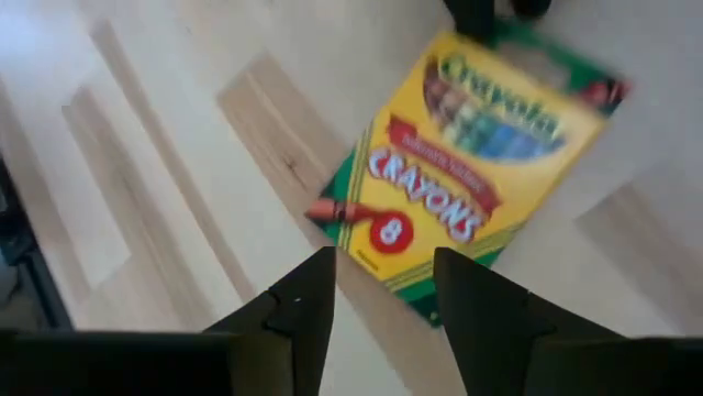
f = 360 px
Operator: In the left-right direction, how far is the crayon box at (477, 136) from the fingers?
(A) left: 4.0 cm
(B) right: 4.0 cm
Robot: (B) right: 4.0 cm
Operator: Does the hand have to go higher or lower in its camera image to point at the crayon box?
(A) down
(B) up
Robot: (B) up
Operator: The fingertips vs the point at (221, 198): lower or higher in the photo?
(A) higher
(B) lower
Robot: (B) lower
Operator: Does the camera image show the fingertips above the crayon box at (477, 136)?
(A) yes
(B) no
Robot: (B) no
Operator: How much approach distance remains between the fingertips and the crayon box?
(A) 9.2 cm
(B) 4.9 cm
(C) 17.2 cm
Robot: (B) 4.9 cm
